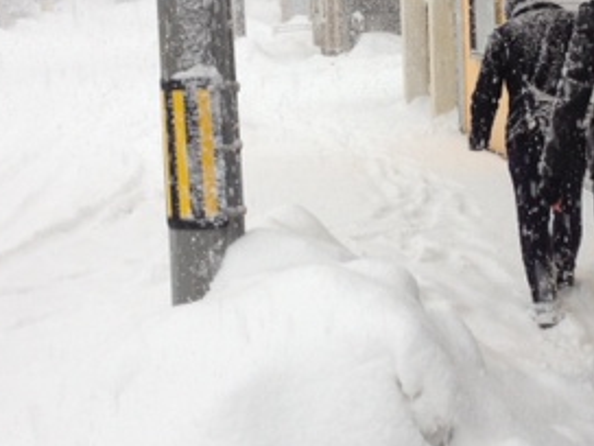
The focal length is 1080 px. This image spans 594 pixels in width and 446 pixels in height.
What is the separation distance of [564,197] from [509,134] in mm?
707

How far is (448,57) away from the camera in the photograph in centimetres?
1435

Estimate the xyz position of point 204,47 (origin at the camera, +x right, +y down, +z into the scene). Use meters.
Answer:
(-0.30, -0.57, 3.47)

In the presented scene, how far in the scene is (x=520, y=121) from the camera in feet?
17.8

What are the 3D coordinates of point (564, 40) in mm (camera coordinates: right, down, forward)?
(1316, -894, 5170)

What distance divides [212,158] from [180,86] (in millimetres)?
256

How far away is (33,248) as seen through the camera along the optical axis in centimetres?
726

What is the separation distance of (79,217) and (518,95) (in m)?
3.98

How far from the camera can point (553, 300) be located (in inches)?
209

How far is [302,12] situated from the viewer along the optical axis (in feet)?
209

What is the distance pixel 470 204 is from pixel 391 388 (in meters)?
5.99

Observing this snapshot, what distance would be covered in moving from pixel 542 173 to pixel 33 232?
14.0 feet

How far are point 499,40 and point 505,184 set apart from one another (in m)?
4.08

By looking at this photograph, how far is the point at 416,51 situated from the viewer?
622 inches

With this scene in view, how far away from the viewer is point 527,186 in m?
5.45

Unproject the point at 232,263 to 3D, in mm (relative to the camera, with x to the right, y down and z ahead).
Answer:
(-205, 127, 3540)

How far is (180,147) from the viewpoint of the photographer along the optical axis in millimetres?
3511

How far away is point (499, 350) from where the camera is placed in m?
4.59
